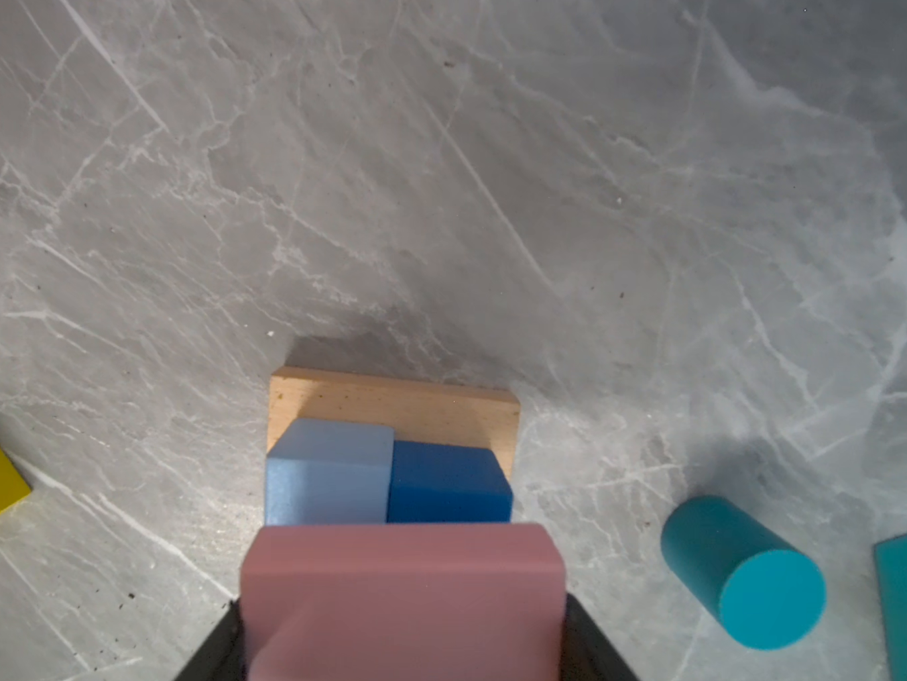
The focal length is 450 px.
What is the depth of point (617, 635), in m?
0.163
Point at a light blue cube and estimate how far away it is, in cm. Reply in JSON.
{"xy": [328, 478], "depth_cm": 10.7}
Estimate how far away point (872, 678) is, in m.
0.165
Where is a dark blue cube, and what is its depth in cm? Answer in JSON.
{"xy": [446, 485], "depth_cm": 11.1}
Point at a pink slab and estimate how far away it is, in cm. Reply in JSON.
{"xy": [401, 614], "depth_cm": 8.3}
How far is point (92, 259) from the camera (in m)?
0.142
